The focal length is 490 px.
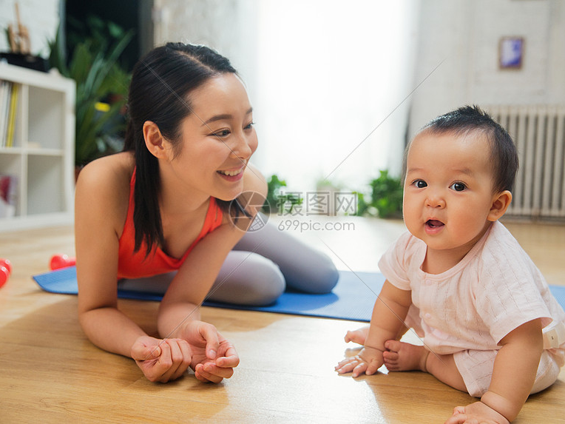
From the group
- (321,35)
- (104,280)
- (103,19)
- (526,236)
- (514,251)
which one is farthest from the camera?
(103,19)

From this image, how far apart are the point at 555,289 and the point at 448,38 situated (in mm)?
2343

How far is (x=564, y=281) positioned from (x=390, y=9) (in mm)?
2241

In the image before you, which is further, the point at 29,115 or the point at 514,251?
the point at 29,115

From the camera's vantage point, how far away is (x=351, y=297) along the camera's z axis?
1.12 metres

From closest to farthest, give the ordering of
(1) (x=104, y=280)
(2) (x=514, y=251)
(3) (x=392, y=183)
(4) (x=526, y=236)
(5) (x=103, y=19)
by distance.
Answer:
(2) (x=514, y=251)
(1) (x=104, y=280)
(3) (x=392, y=183)
(4) (x=526, y=236)
(5) (x=103, y=19)

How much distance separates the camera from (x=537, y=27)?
3.01 m

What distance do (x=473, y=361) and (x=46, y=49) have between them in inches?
120

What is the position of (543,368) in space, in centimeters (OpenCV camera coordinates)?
(32, 20, 60)

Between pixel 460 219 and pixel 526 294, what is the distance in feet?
0.35

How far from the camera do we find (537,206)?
3037mm

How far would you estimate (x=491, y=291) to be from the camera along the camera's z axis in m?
0.55

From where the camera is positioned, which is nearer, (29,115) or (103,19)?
(29,115)

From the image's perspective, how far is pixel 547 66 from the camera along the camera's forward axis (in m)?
3.03

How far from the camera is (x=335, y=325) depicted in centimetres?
91

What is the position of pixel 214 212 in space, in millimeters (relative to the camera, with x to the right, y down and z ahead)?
(-123, 1, 894)

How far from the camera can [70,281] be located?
1.23 meters

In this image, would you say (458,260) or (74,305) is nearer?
(458,260)

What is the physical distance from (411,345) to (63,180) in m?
2.29

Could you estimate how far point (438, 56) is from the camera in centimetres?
319

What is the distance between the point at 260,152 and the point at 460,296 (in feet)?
1.77

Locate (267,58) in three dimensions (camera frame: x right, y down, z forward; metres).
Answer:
(-0.07, -0.74, 2.37)

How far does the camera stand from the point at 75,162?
273cm
